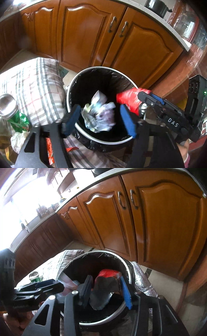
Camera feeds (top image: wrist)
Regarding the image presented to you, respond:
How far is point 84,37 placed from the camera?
48.2 cm

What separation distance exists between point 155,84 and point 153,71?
160mm

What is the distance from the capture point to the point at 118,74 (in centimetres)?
24.5

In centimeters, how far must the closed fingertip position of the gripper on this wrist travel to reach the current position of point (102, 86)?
14.4

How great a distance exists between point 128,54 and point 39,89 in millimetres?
519

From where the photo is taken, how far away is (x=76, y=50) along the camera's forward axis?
584mm

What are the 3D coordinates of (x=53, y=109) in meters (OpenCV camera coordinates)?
(-0.091, 0.048, 0.133)

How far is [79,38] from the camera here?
1.622 ft

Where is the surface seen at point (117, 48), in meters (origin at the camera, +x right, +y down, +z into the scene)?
(0.120, -0.241, 0.473)

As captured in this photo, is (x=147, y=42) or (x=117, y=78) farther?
(x=147, y=42)

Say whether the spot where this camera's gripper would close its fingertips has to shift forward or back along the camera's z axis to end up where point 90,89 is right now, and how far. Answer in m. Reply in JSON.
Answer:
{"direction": "forward", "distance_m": 0.112}

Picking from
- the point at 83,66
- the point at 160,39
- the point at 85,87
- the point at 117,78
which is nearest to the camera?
the point at 85,87

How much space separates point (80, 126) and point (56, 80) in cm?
14.6

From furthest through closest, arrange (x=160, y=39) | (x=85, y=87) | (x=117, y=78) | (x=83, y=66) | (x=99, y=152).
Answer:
1. (x=83, y=66)
2. (x=160, y=39)
3. (x=117, y=78)
4. (x=85, y=87)
5. (x=99, y=152)

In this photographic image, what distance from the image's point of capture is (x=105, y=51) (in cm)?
51.7

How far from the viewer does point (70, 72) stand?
2.545ft

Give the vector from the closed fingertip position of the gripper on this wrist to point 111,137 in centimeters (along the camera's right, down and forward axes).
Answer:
(2.4, 7.1, 0.2)

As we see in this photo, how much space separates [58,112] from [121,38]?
0.487 m

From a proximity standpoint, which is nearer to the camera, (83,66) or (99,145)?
(99,145)

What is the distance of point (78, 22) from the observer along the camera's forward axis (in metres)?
0.399

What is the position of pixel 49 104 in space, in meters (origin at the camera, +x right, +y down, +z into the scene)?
(-0.103, 0.041, 0.136)

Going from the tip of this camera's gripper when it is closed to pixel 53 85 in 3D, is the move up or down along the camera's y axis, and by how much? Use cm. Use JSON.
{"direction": "up", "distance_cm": 3.4}

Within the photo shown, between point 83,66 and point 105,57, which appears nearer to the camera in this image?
point 105,57

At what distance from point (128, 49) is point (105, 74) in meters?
0.334

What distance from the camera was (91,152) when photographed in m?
0.113

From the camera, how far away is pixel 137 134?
0.179 feet

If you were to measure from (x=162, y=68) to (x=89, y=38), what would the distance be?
565 millimetres
